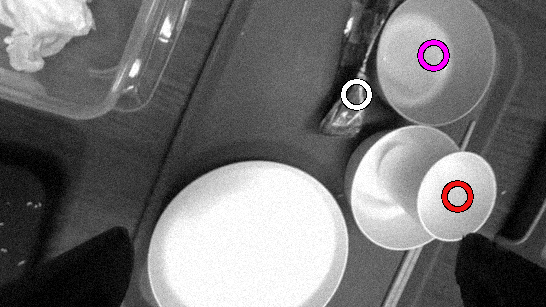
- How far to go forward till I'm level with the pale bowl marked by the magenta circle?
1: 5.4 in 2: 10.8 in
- 2: 10.8 in
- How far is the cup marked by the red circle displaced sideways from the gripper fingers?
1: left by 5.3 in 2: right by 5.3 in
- 2: right by 5.3 in
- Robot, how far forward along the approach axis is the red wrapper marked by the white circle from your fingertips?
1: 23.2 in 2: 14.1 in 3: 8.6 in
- 3: 8.6 in
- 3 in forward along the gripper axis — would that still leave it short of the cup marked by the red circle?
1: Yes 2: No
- 1: Yes
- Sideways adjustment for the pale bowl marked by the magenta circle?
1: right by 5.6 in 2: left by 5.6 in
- 1: right by 5.6 in
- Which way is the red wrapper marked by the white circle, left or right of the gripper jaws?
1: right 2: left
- 1: right
